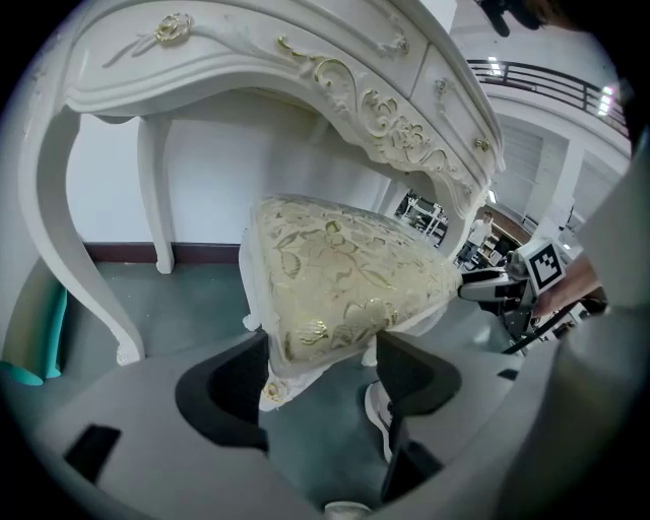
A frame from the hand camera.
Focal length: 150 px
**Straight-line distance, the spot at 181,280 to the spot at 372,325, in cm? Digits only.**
71.6

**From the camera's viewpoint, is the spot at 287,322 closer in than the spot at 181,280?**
Yes.

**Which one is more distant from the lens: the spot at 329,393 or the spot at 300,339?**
spot at 329,393

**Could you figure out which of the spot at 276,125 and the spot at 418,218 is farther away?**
spot at 418,218

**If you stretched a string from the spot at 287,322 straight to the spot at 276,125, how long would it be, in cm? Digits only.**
54.1

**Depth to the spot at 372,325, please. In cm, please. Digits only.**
8.7

